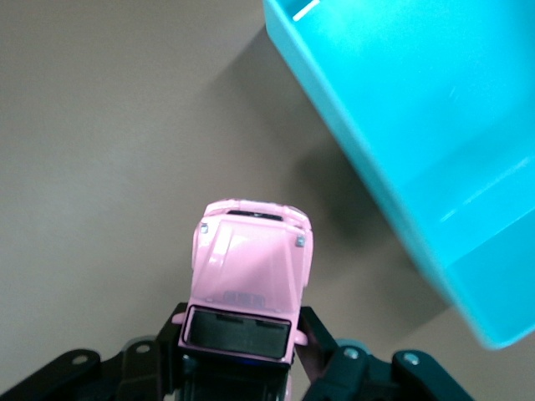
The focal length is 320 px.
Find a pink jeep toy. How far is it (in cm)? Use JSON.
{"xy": [253, 246], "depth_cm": 13.4}
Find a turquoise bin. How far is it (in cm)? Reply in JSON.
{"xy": [420, 87], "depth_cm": 29.3}
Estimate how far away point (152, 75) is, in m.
0.277
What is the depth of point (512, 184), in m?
0.320
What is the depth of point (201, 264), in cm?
13.3
